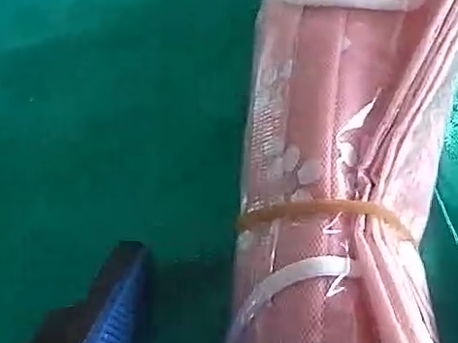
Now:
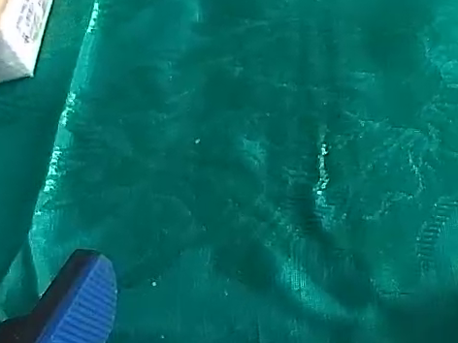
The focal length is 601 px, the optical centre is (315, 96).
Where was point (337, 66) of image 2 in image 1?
out of view
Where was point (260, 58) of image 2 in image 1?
out of view
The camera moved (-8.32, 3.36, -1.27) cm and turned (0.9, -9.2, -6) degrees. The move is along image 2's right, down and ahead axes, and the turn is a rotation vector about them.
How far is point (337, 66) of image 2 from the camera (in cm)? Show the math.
Same point in image 1: out of view, so can't triangulate
Depth ≈ 17.0 cm
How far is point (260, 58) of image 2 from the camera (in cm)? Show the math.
Same point in image 1: out of view, so can't triangulate
Depth ≈ 17.6 cm
